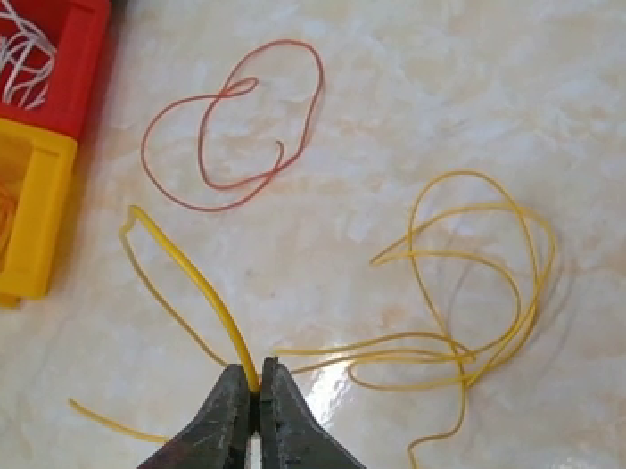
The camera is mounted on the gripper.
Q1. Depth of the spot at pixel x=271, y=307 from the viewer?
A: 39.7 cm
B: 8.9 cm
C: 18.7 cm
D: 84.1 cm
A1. A: 39.7 cm

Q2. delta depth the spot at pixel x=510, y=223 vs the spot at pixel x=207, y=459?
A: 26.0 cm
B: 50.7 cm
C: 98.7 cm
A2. A: 26.0 cm

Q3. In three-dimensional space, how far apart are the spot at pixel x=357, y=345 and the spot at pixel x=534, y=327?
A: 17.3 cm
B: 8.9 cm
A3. B: 8.9 cm

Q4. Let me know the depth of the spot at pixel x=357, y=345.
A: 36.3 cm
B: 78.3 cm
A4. A: 36.3 cm

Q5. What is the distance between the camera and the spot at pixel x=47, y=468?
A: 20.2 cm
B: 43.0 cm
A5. B: 43.0 cm

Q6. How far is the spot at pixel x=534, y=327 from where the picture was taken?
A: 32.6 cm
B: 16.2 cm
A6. A: 32.6 cm

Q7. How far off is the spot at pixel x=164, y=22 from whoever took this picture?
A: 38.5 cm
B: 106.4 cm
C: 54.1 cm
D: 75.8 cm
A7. C: 54.1 cm

